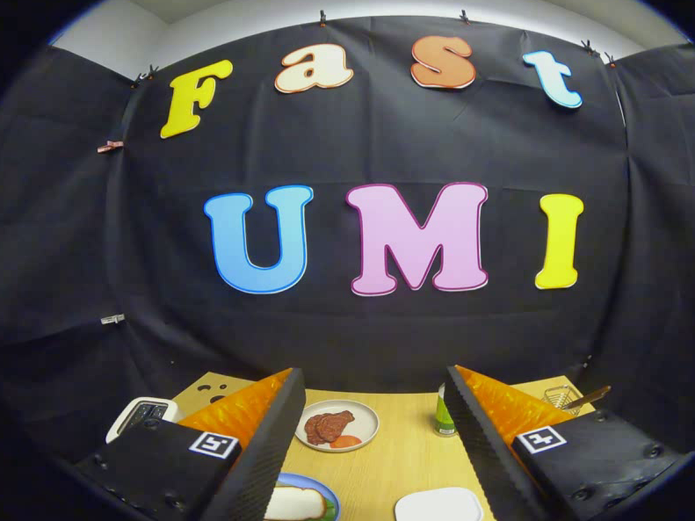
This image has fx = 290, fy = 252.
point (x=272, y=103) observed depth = 0.713m.
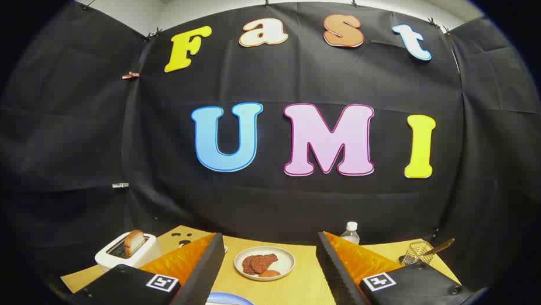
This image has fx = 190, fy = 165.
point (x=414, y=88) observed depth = 0.622m.
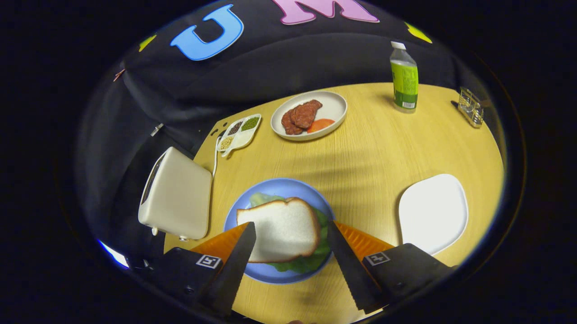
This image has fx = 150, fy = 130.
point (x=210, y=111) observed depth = 0.638m.
